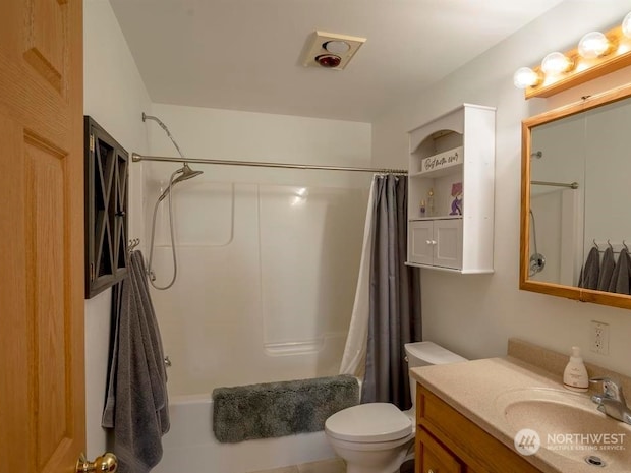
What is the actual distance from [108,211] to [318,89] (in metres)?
1.53

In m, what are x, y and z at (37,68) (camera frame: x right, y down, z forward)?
(-0.48, -0.29, 0.63)

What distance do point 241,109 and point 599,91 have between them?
7.47ft

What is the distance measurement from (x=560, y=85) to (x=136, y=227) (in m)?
2.31

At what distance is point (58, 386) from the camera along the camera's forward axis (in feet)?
2.30

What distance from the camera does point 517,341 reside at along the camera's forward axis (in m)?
1.64

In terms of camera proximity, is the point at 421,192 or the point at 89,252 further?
the point at 421,192

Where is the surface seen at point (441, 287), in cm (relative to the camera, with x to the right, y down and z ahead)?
(79, 32, 225)

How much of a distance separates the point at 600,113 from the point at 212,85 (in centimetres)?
209

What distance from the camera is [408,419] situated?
1.91 meters

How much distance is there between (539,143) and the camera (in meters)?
1.52

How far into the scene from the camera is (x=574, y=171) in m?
1.39

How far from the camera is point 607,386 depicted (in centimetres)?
117

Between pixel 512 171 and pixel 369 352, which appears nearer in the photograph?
pixel 512 171

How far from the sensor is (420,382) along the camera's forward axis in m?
1.47

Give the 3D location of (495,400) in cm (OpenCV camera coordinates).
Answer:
(61, 56, 122)

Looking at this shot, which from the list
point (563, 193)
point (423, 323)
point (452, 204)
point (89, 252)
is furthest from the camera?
point (423, 323)

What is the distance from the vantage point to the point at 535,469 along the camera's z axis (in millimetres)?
946

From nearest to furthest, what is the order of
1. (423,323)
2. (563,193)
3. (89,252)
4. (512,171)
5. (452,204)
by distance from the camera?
(89,252)
(563,193)
(512,171)
(452,204)
(423,323)

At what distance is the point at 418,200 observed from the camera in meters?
2.26

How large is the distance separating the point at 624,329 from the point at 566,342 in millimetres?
243

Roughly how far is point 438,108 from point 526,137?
800 mm

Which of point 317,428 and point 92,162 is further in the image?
point 317,428
